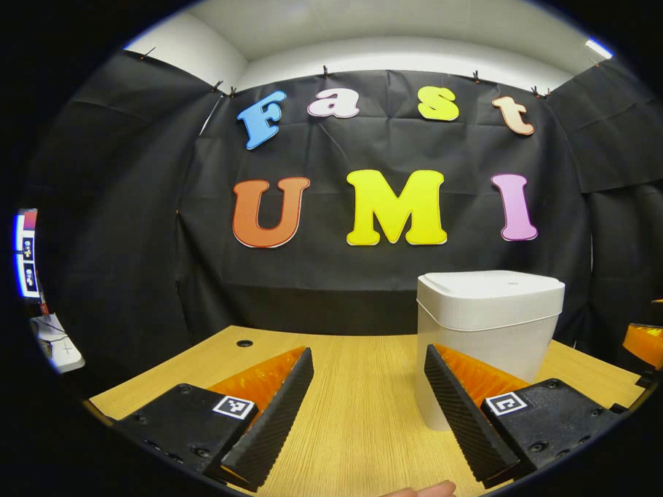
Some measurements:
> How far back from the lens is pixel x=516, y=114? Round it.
0.62m
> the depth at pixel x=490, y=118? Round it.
0.68m
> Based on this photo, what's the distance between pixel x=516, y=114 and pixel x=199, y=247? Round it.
1.44m
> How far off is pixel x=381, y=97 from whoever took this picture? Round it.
0.78m
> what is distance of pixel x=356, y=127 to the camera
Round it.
0.77m
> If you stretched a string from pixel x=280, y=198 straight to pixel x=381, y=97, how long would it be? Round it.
0.65m
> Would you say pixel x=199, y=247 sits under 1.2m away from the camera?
Yes
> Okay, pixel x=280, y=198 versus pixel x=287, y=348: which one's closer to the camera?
Pixel x=287, y=348
